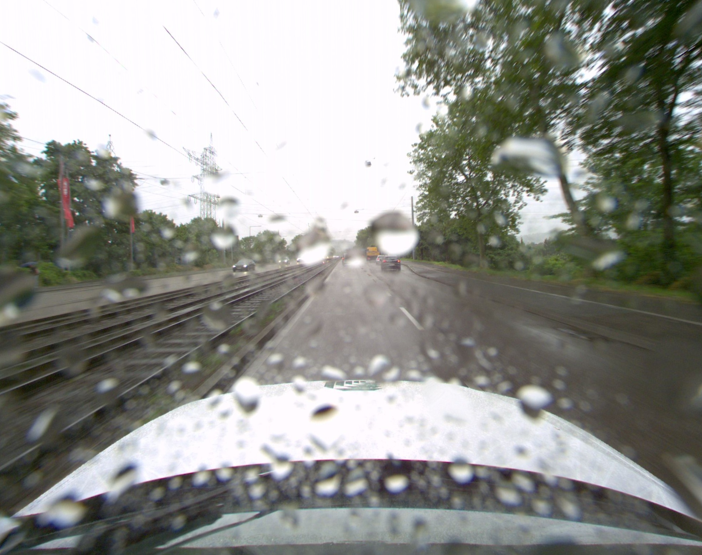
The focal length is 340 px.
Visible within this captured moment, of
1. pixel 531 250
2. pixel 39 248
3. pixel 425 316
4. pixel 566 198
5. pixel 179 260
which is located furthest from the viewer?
pixel 531 250

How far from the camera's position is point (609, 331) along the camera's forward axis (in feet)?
20.9

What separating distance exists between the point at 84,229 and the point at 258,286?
84.5 ft

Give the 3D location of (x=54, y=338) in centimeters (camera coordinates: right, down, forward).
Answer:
(-695, 139, 817)

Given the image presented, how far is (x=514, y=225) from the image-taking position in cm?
2561

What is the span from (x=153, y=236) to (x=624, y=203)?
171 feet

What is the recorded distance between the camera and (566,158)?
1224 centimetres

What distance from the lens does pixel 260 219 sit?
5230cm

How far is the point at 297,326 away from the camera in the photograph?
781cm

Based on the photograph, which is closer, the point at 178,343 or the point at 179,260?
the point at 178,343

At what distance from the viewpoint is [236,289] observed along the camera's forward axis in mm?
20268

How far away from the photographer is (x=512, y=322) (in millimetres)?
8013

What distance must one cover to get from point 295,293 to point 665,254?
1791cm

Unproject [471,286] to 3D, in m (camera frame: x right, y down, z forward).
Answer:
(5.25, 0.37, 15.20)

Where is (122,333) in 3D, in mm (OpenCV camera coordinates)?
(-5541, 1309, 8448)

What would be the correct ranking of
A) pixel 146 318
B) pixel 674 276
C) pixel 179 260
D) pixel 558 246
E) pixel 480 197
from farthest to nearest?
pixel 179 260 → pixel 558 246 → pixel 480 197 → pixel 674 276 → pixel 146 318

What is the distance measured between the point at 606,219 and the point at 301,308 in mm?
31310

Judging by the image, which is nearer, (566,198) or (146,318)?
(146,318)

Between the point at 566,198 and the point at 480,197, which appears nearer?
the point at 566,198

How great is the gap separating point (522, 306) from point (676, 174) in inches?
603

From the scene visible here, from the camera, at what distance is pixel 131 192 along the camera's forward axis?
3857 cm

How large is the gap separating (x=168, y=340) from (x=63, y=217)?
3478 centimetres

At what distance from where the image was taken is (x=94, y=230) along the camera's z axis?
3419 cm
